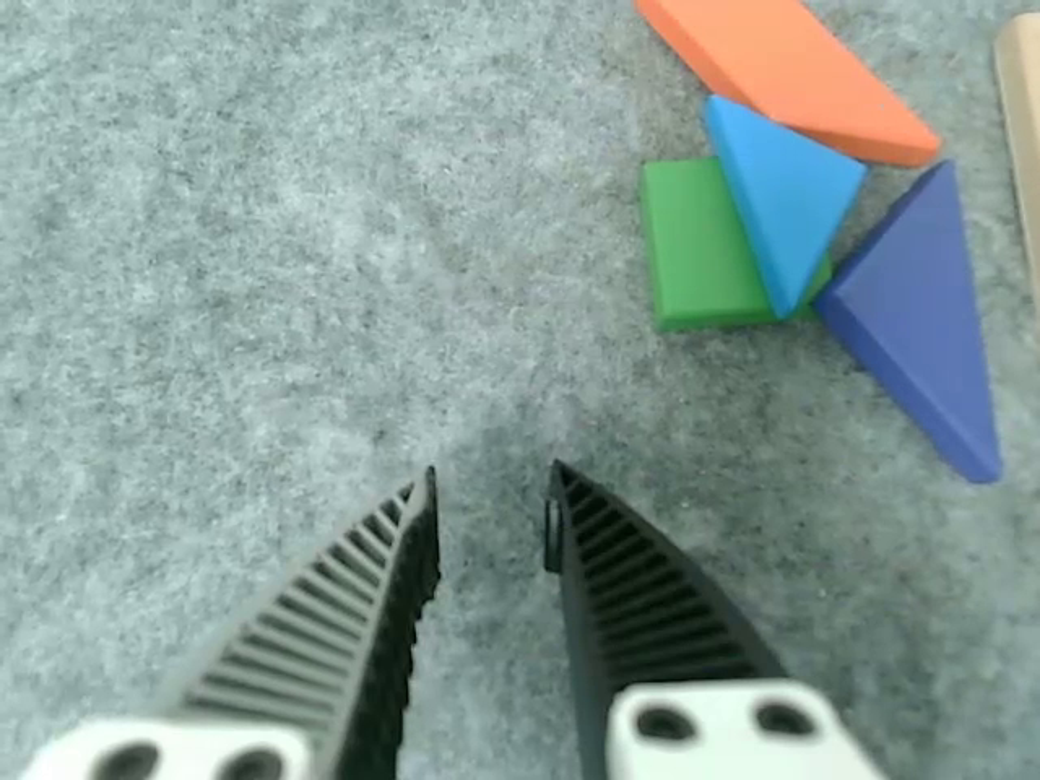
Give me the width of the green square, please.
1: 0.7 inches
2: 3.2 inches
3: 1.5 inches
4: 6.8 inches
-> 1
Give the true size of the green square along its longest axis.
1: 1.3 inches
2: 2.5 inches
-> 1
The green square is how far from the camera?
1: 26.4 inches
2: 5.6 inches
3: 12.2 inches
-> 2
